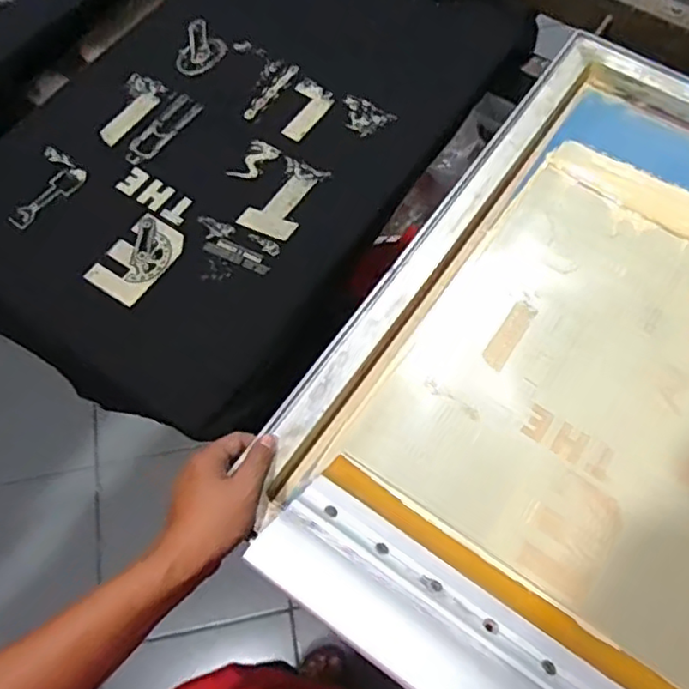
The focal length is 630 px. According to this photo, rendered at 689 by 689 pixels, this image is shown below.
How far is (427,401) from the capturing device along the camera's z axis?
571 millimetres

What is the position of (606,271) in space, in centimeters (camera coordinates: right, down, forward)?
(26.2, -7.3, 61.8)

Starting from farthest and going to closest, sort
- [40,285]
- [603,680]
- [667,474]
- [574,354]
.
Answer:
[40,285]
[574,354]
[667,474]
[603,680]

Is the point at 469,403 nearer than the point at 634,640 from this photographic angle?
No

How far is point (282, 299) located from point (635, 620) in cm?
41.6

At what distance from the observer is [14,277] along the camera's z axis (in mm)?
663

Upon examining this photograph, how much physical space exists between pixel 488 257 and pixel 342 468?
0.259m

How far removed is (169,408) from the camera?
59.7 cm

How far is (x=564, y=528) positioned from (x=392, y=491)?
0.147m

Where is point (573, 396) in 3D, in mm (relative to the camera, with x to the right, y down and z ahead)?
(210, 48, 563)

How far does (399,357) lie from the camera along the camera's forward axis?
59.0cm

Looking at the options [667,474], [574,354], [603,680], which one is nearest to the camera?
[603,680]

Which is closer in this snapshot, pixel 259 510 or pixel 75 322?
pixel 259 510

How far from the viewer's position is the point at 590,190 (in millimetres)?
656

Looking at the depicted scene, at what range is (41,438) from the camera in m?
1.740

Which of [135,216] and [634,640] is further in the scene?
[135,216]

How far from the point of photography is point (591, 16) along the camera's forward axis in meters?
0.752

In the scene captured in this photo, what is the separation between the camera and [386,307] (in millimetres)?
585

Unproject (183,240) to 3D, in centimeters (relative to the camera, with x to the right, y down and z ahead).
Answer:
(-16.3, -10.5, 65.7)

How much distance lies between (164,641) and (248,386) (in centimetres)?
84.3

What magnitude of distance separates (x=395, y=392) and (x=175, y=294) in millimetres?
238

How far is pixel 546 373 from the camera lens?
57.5cm

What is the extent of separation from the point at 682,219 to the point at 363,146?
13.48 inches
